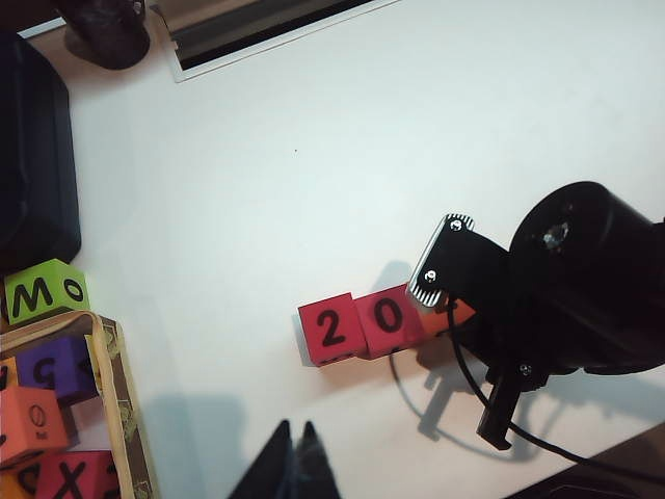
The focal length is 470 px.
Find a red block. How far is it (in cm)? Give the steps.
Pixel: (330, 324)
Endpoints: (325, 301), (340, 358)
Size in the image = sqrt((340 - 325)^2 + (358 - 301)^2) = 59 px
True size ≈ 5.2 cm
Depth = focal length * true size / size in the image = 470 * 5.2 / 59 = 41.4 cm
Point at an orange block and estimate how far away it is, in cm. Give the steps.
Pixel: (31, 421)
Endpoints: (34, 388), (34, 460)
Size in the image = 460 - 388 = 72 px
True size ≈ 5.6 cm
Depth = focal length * true size / size in the image = 470 * 5.6 / 72 = 36.6 cm
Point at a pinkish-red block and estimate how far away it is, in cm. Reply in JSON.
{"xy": [77, 475], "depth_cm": 38.7}
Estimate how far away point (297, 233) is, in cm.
50.7
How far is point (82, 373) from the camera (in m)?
0.428
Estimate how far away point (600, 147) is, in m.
0.518
